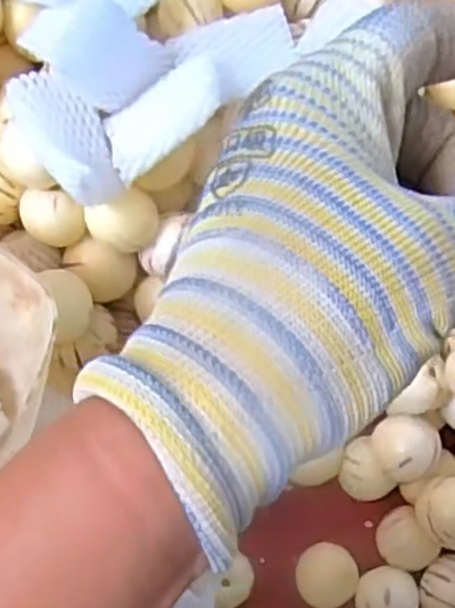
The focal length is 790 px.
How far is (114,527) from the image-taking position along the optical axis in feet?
0.52

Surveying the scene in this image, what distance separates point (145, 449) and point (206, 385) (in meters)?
0.02

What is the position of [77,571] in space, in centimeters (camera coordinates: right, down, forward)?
(-3.1, 5.4, 15.7)

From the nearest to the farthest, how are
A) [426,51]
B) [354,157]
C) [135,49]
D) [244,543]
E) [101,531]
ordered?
[101,531], [354,157], [426,51], [135,49], [244,543]

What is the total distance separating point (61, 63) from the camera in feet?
1.67

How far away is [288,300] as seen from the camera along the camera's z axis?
16.6cm

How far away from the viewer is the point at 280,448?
168mm

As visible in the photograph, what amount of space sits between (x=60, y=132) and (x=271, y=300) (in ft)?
1.26

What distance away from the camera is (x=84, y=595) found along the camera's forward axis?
0.516ft

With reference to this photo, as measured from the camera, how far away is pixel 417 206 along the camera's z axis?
182 millimetres

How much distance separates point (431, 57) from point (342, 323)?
0.09 meters

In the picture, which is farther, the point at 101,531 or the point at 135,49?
the point at 135,49

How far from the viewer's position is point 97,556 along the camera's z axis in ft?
0.52

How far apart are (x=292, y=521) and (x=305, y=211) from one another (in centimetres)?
53.0

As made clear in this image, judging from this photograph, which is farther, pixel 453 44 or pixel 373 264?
pixel 453 44

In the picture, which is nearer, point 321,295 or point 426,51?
point 321,295

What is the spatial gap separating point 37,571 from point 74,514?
14 mm

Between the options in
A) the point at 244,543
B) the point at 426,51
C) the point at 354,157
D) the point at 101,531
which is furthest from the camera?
the point at 244,543

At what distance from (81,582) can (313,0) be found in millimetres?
526

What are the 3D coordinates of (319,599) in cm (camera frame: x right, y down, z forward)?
(7.4, 23.8, 61.5)

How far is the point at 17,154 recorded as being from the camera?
1.784 ft

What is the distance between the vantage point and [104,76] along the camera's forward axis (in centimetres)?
51.8

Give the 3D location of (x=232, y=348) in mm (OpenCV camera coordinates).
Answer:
(1, 9, 164)
